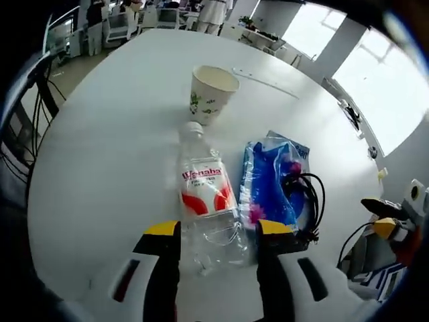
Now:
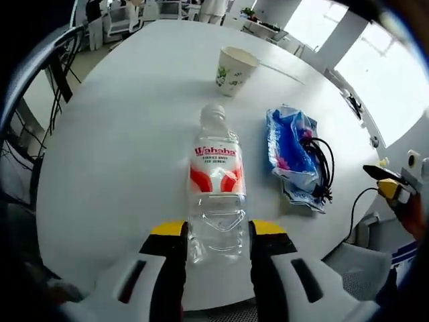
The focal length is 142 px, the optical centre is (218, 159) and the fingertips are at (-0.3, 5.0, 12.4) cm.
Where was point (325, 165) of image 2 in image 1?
[315, 204]
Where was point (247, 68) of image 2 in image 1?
[221, 93]
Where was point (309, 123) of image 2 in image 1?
[298, 154]
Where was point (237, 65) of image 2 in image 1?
[210, 91]
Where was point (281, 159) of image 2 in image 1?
[257, 207]
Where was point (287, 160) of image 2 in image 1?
[264, 207]
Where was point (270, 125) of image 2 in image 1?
[248, 163]
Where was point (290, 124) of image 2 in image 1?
[274, 160]
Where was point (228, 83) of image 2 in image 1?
[201, 111]
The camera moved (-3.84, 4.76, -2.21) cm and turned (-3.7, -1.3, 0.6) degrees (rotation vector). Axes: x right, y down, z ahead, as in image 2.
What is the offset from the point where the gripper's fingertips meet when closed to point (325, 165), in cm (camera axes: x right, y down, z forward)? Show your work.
Same point in image 1: (315, 204)
Lens distortion: too large to triangulate
Depth by eye ≈ 22.5 cm
Right of the camera ≈ 21.5 cm
Down from the camera ≈ 1.1 cm
Offset = (right, down, depth) - fingertips = (21.5, 1.1, 22.5) - (-0.3, 5.0, 12.4) = (21.8, -3.9, 10.1) cm
Between the fingers? no
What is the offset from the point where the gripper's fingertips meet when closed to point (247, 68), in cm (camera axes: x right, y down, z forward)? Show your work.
Same point in image 1: (221, 93)
Lens distortion: too large to triangulate
Depth by eye ≈ 18.4 cm
Right of the camera ≈ 4.4 cm
Down from the camera ≈ -14.3 cm
Offset = (right, down, depth) - fingertips = (4.4, -14.3, 18.4) - (-0.3, 5.0, 12.4) = (4.7, -19.3, 6.0) cm
Between the fingers? no
